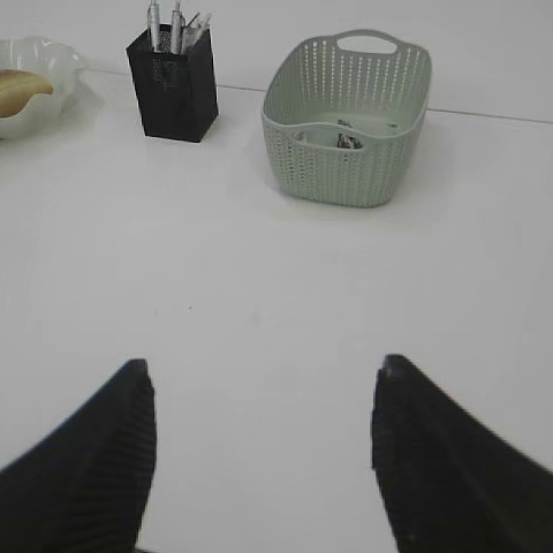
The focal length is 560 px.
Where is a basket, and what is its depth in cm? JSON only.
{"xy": [331, 95], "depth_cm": 69.4}
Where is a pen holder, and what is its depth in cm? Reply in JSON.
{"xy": [175, 83], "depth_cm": 62.6}
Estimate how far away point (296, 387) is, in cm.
42.4
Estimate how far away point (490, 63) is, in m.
0.787
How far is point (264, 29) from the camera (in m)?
0.905
